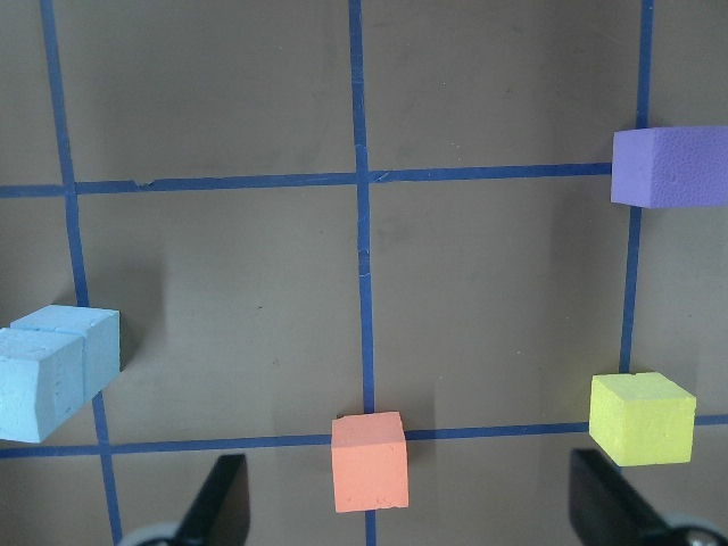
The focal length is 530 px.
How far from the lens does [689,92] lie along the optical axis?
17.47 inches

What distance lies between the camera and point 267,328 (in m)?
0.474

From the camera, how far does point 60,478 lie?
1.632 ft

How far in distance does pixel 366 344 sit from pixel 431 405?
0.086 meters

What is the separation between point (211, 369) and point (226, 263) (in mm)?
99

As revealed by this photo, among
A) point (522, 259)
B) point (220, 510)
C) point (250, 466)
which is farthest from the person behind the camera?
point (250, 466)

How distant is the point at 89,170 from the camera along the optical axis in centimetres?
44.2

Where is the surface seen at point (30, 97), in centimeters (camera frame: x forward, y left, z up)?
(42.9, 27.4, 14.4)

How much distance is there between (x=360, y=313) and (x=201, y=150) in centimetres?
19.3

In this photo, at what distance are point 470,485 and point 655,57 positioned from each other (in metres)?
0.415

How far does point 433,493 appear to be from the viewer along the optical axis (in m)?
0.511

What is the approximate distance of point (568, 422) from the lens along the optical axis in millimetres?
501

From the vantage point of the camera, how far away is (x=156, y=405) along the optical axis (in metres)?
0.486

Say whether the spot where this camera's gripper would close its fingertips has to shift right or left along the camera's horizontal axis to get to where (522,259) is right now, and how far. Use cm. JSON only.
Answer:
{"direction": "right", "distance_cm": 12.7}

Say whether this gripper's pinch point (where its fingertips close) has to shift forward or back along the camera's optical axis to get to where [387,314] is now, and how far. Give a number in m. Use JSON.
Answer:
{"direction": "forward", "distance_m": 0.315}

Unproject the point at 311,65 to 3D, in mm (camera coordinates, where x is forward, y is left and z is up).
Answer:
(431, 45, 169)

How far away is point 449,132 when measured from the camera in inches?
17.50

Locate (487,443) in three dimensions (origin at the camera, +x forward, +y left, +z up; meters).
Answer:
(0.503, -0.115, -0.162)

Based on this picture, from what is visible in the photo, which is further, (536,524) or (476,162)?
(536,524)

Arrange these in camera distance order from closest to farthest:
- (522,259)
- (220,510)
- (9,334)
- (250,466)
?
(220,510), (9,334), (522,259), (250,466)

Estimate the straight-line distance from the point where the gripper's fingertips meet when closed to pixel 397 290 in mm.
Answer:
314

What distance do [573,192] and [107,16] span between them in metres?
0.410

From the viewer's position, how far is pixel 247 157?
444 mm

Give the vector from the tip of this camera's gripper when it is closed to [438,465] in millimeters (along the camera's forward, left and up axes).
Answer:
(346, -57, -127)

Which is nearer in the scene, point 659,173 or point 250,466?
point 659,173

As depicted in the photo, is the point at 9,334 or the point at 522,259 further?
the point at 522,259

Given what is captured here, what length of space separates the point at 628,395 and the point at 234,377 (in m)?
0.343
